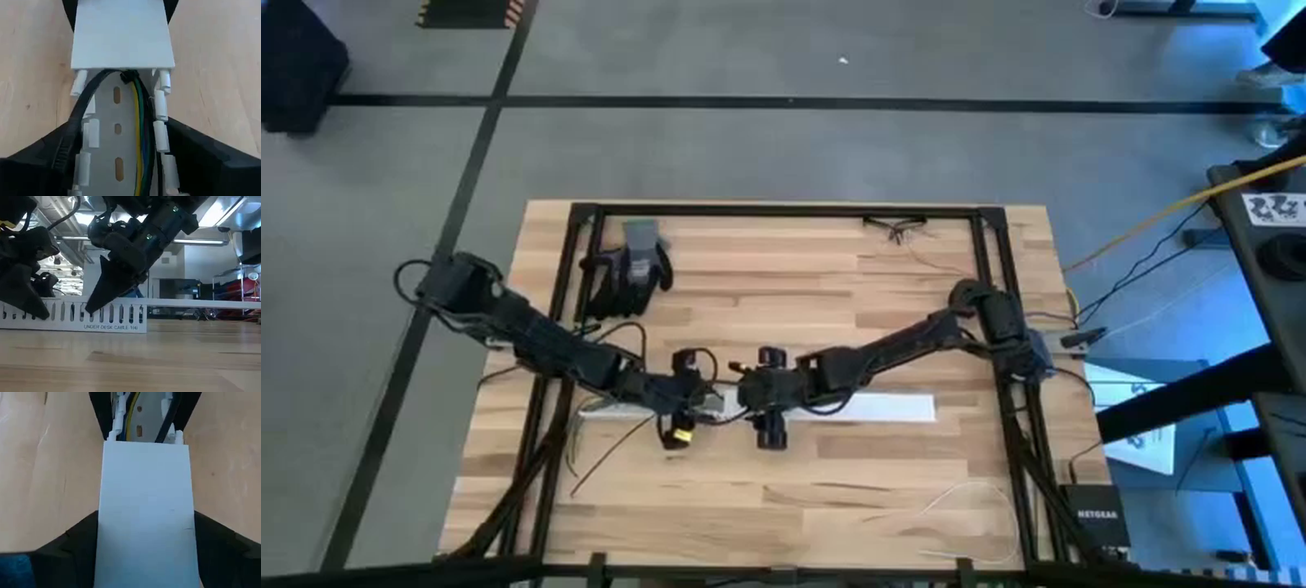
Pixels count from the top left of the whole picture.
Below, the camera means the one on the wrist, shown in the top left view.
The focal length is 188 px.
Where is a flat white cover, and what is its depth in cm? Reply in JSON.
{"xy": [122, 30], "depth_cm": 9.9}
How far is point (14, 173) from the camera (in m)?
0.04
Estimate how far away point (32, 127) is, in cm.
13.0
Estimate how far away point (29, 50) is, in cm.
15.9
